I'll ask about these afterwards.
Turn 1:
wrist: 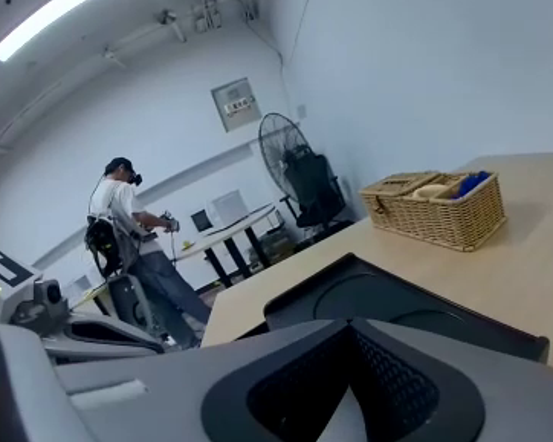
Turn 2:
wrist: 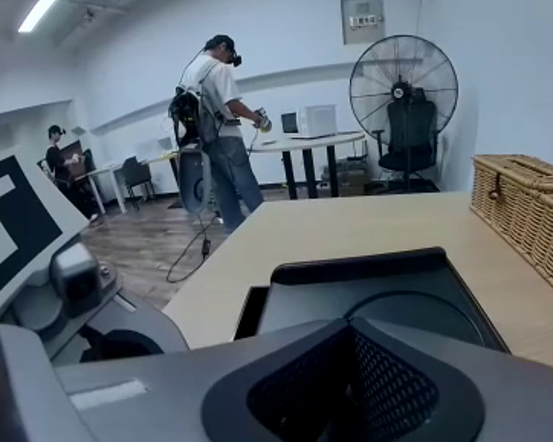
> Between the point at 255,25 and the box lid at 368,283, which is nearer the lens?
the box lid at 368,283
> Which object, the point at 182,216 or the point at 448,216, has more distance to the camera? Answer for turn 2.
the point at 182,216
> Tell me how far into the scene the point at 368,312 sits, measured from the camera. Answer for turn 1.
0.19 metres
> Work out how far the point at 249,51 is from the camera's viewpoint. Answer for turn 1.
2.51 metres
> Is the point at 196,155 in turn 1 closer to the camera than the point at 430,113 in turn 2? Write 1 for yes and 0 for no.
0
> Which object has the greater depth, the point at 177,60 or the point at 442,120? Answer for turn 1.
the point at 177,60
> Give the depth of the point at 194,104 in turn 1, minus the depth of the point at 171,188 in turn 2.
-1.04 metres
